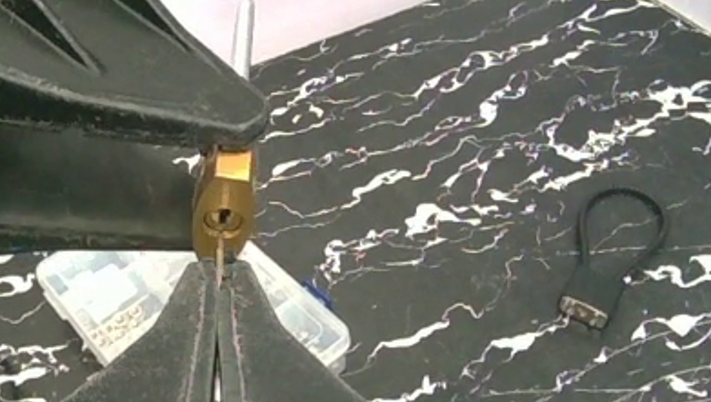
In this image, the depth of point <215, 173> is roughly 15 centimeters.
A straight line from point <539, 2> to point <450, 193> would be 29 centimeters long.
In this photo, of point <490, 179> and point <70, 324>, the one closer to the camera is point <70, 324>.
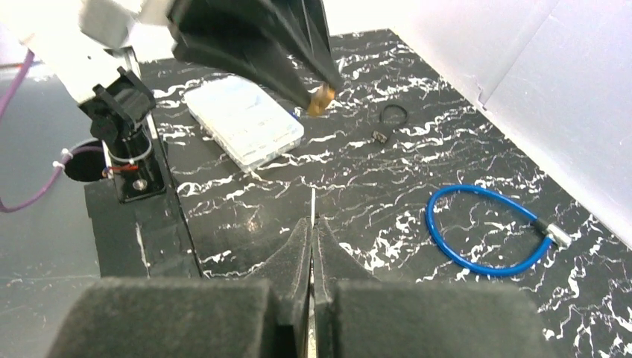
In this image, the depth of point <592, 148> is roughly 62 centimeters.
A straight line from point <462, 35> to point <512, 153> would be 32 centimeters long.
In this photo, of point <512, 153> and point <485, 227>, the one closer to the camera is point <485, 227>.
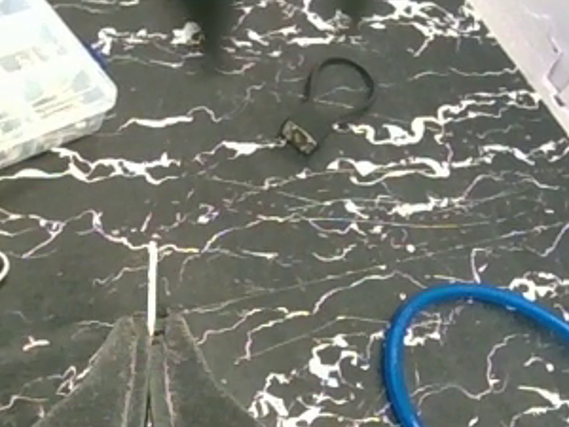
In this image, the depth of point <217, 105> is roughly 68 centimeters.
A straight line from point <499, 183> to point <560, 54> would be 19 centimeters long.
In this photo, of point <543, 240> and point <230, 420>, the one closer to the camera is point <230, 420>.
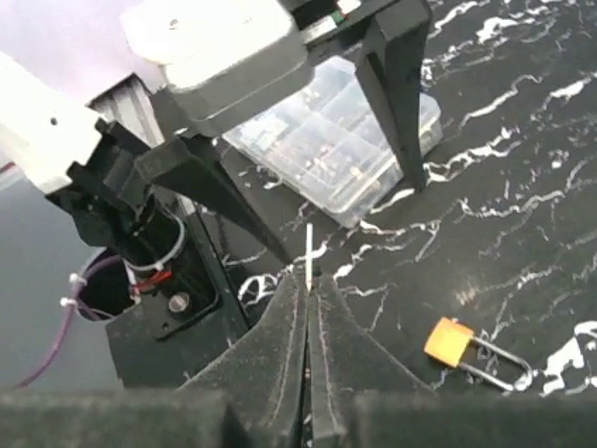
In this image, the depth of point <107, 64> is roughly 77 centimeters.
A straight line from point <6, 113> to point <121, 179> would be 9 centimeters long.
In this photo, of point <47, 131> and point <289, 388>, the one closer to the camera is point <289, 388>.
